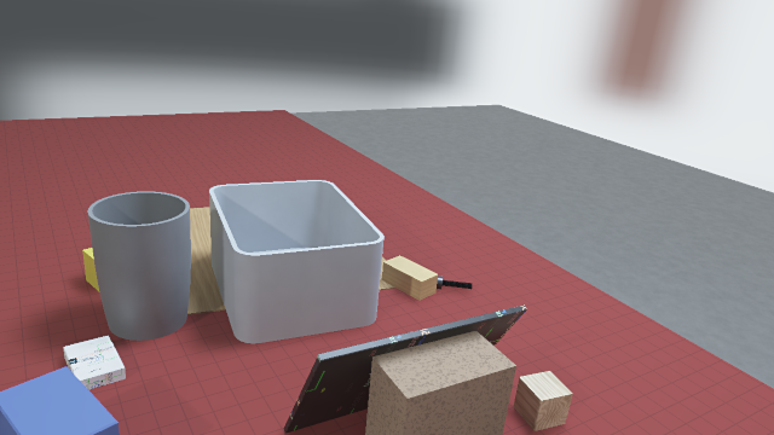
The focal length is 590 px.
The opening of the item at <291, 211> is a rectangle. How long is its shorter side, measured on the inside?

13.8 cm.

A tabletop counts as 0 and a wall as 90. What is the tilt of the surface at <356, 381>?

62°.

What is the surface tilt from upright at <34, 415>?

90°.

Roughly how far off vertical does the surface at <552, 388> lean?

90°.

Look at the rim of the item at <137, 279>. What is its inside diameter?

7.8 cm.

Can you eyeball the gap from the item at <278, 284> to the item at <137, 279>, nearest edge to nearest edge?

3.2 cm.

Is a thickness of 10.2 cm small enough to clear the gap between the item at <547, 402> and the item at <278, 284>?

Yes.

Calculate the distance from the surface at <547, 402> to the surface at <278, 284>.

25.4 cm.

